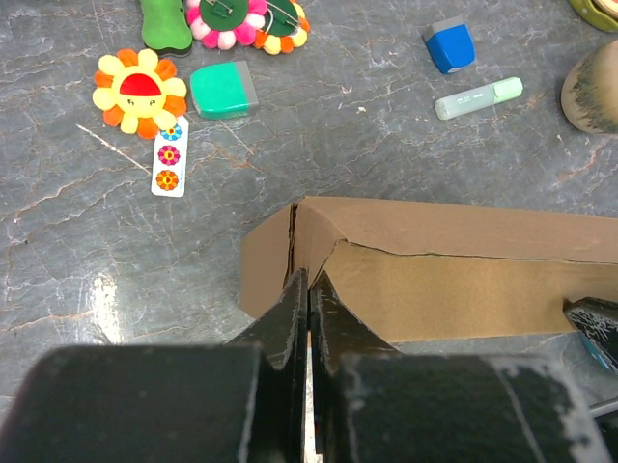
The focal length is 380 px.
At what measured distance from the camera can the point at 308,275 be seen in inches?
5.36

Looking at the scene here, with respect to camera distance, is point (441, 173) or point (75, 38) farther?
point (441, 173)

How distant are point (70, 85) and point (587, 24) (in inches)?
24.11

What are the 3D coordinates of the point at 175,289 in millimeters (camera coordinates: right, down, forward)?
(-116, 47, 313)

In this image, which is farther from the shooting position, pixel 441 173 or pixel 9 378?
pixel 441 173

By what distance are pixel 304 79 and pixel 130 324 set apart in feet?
0.882

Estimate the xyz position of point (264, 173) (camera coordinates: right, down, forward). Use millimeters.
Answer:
(-46, -54, 345)

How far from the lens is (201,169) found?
328 millimetres

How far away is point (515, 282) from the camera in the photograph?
0.196 meters

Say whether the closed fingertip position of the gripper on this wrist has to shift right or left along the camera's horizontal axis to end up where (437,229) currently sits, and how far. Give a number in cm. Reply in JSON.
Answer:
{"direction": "right", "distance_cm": 5.1}

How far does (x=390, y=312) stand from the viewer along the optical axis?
0.567ft

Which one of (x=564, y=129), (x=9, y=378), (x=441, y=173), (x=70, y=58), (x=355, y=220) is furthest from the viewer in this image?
(x=564, y=129)

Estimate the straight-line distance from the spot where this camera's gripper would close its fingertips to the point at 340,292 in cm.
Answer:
2.2

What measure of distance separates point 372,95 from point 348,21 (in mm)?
80

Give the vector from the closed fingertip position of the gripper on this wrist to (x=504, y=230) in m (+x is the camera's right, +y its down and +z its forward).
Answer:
(0.086, -0.020, 0.018)

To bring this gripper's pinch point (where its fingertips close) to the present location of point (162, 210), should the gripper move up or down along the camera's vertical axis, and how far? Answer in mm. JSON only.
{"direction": "up", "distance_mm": 37}

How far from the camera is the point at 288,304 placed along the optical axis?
107 mm

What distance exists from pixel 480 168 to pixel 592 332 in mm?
261

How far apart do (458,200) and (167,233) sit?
295 mm

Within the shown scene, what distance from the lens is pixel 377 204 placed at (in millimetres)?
163

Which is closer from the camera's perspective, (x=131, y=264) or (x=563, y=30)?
(x=131, y=264)

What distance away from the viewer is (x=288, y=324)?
0.301ft

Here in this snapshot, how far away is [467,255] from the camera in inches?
5.28

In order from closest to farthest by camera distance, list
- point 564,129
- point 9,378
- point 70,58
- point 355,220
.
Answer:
point 355,220 < point 9,378 < point 70,58 < point 564,129

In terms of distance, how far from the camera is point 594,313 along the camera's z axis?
190 mm

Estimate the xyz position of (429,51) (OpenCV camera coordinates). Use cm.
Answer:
(12.6, -19.9, 41.2)

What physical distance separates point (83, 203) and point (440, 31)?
15.01 inches
